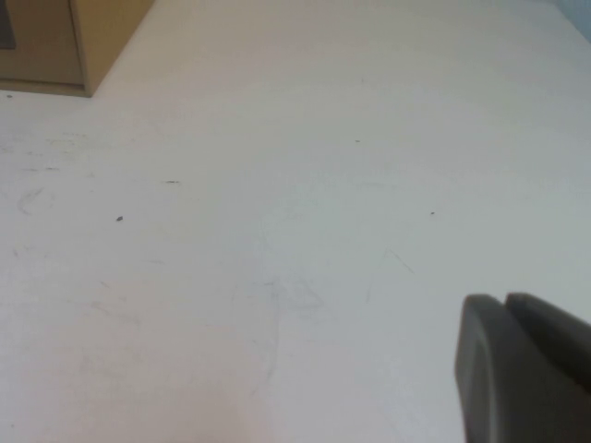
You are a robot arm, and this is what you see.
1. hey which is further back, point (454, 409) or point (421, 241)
point (421, 241)
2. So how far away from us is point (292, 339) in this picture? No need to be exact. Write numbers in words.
twenty-eight centimetres
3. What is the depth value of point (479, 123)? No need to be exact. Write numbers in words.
forty-five centimetres
